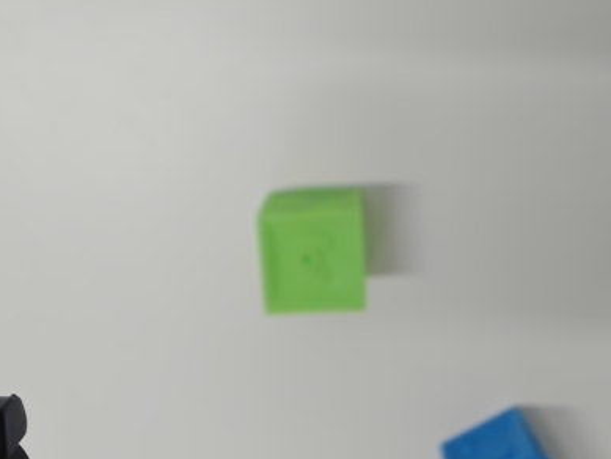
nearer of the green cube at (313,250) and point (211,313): The green cube at (313,250)
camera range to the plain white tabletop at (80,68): 447 millimeters
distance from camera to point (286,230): 410 millimeters
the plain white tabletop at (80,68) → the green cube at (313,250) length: 165 millimeters
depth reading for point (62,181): 465 millimeters
